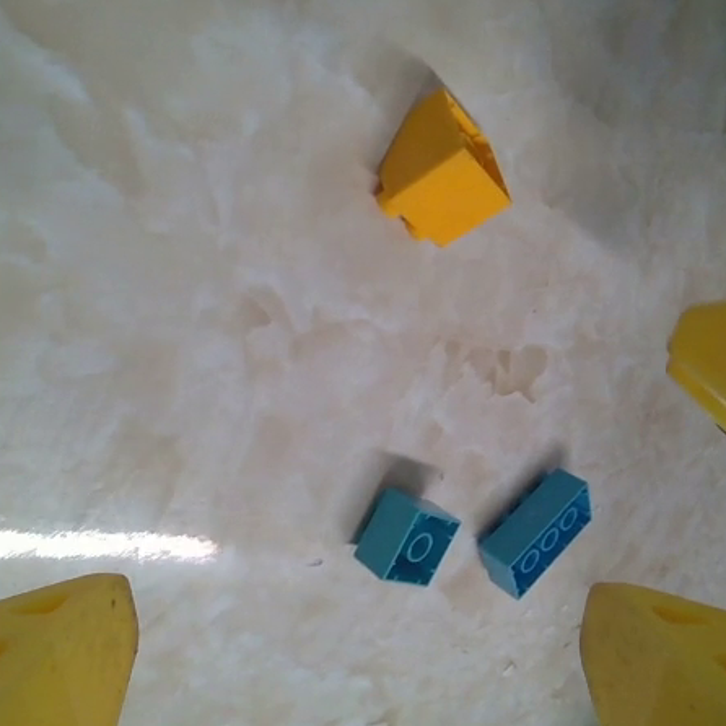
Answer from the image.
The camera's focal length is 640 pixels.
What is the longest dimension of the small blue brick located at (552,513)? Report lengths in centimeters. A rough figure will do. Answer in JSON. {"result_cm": 7}
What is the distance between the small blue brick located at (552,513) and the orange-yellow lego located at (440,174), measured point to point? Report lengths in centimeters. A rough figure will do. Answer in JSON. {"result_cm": 20}
